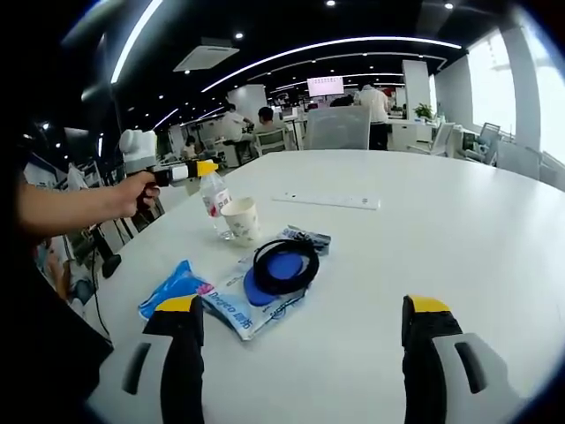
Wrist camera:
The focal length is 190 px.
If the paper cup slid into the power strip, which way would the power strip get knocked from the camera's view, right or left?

right

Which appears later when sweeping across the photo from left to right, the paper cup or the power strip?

the power strip

